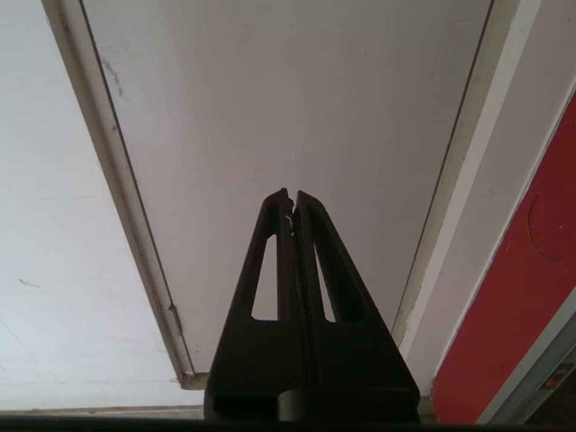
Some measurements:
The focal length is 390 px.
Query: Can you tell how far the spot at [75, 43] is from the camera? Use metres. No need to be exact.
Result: 0.49 metres
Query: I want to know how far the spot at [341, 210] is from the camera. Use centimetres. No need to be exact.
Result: 66 centimetres
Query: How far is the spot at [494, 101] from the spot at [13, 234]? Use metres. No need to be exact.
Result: 0.78 metres
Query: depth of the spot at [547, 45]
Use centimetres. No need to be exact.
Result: 47 centimetres
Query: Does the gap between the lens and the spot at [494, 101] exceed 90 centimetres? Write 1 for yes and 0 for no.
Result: 0
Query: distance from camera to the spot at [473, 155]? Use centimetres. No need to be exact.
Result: 57 centimetres
